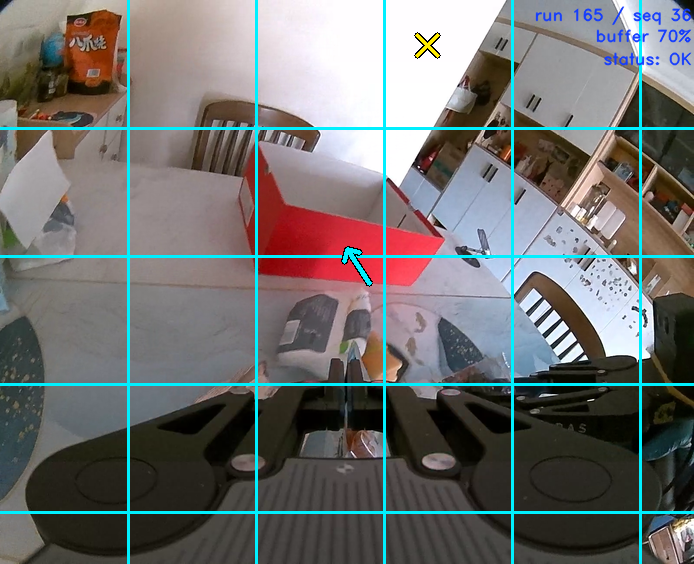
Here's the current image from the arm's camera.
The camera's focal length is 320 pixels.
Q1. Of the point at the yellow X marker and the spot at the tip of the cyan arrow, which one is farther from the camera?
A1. point at the yellow X marker

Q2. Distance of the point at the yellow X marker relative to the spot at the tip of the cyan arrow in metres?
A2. 1.094

